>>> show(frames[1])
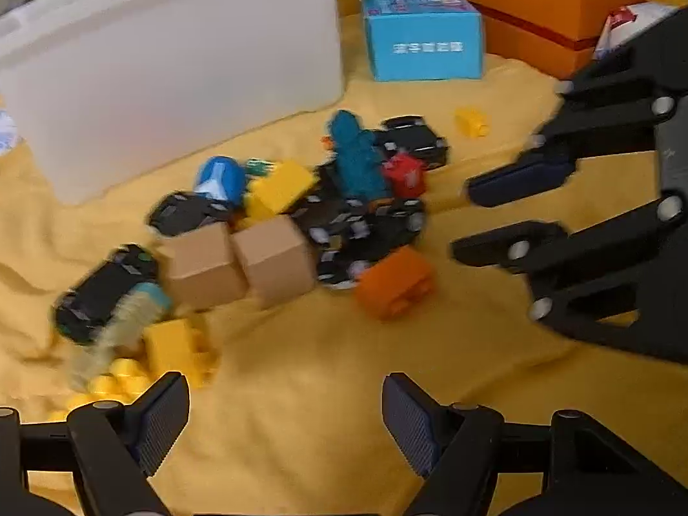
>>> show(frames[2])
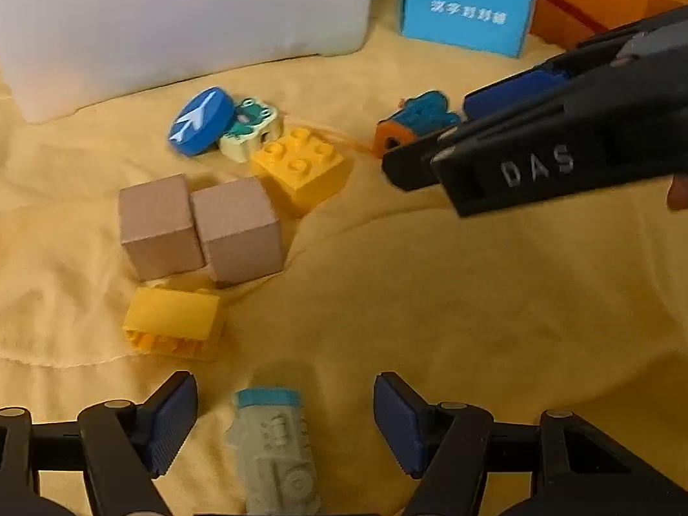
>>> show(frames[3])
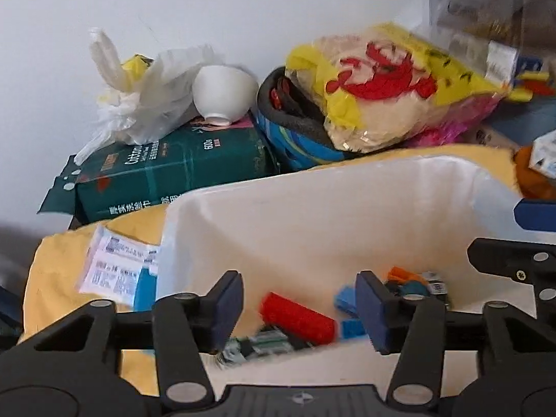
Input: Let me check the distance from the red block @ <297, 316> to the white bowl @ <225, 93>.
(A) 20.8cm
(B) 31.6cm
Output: (B)
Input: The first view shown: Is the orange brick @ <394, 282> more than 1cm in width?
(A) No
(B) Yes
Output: (B)
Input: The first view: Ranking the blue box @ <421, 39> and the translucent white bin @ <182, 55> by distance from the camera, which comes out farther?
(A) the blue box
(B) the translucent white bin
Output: (A)
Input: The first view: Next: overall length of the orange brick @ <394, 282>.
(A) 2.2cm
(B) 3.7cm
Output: (B)
